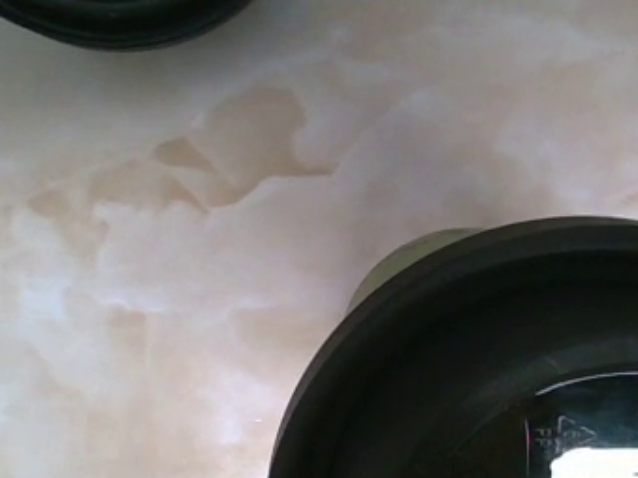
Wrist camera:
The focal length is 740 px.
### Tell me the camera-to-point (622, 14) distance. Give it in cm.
Somewhere near 19.2 centimeters.

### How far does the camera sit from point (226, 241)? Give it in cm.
I'd say 20.1 centimeters.

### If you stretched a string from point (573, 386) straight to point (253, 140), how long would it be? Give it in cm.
About 13.2 centimeters, straight-line.

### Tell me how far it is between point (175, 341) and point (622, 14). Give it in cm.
Approximately 14.7 centimeters.

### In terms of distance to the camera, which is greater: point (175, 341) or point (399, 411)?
Probably point (175, 341).

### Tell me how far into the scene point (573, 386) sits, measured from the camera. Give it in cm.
Depth: 8.2 centimeters.

